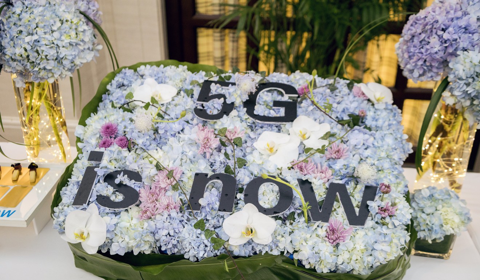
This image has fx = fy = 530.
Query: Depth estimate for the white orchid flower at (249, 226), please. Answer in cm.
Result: About 89.4 cm.
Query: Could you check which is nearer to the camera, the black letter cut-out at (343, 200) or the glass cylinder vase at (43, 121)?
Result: The nearer one is the black letter cut-out.
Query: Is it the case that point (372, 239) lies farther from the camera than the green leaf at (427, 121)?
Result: No.
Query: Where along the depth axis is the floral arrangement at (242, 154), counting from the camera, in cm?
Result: I'd estimate 100.6 cm.
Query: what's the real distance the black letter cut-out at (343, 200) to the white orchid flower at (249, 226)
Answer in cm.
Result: Estimated: 17.7 cm.
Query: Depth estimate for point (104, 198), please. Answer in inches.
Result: That's 37.1 in.
